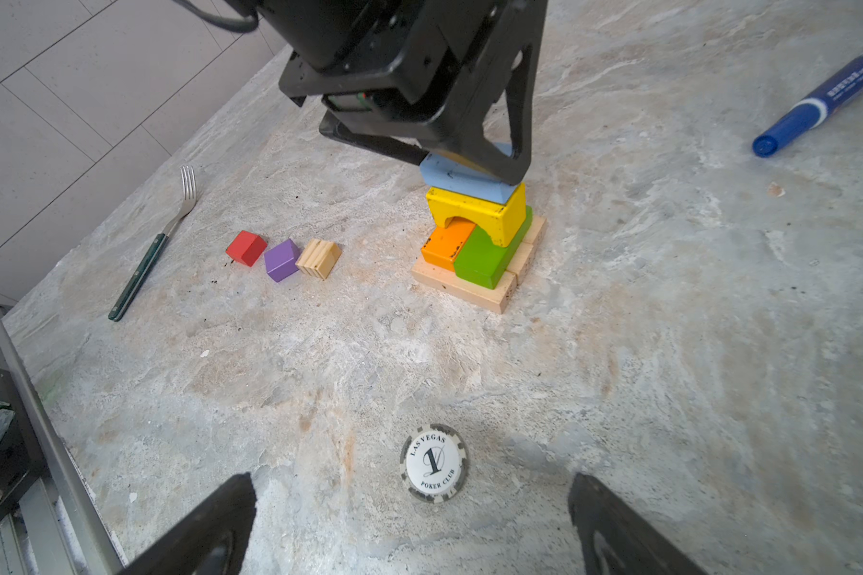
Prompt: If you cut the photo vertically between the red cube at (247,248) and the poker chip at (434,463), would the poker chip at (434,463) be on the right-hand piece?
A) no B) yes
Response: B

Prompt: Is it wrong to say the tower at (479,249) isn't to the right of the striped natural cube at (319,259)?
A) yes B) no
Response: A

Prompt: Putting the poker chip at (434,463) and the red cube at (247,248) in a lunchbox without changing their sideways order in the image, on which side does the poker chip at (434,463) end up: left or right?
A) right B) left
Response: A

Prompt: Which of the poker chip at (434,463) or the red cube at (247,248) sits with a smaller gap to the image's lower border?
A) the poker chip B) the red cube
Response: A

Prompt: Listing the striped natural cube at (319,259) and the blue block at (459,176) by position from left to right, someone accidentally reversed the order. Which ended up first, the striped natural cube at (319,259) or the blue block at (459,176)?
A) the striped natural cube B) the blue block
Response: B

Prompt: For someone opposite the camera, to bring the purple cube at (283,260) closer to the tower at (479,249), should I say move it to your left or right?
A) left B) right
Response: A

